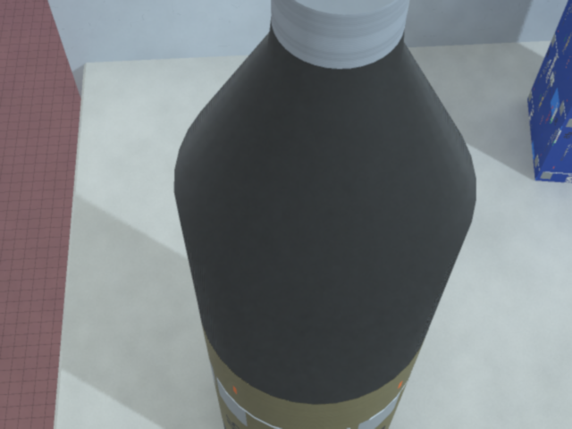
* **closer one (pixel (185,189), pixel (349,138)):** pixel (349,138)
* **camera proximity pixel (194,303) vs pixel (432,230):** pixel (432,230)
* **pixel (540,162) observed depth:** 19.7 in
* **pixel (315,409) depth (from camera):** 11.0 in
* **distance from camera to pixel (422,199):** 7.9 in
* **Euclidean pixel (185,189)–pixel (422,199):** 2.6 in
